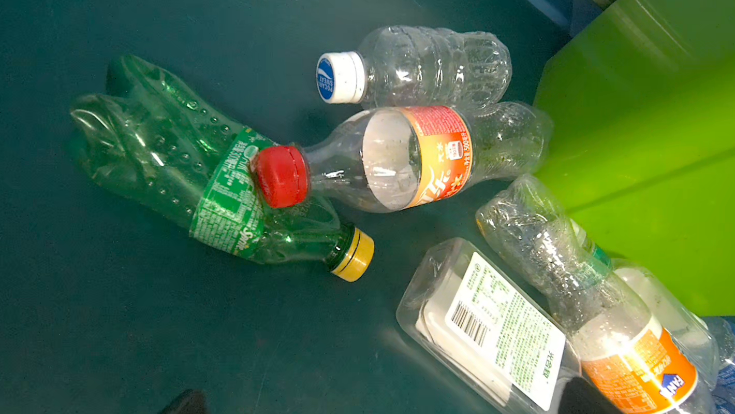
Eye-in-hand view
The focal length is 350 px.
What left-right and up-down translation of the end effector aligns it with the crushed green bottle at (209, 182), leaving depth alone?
Left by 75 mm, then up by 18 mm.

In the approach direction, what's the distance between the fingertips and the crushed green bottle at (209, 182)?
About 81 mm.

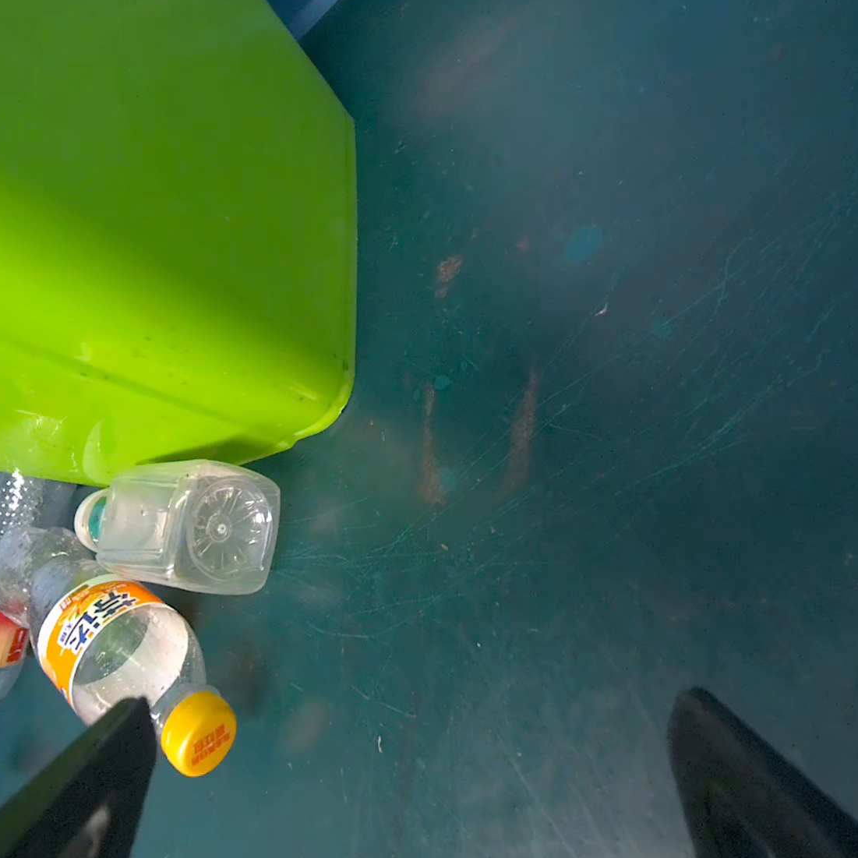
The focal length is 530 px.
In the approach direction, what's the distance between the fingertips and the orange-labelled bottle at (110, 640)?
About 132 mm.

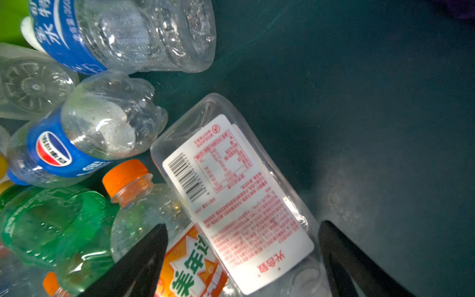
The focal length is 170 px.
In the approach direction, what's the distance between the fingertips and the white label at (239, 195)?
About 10 mm.

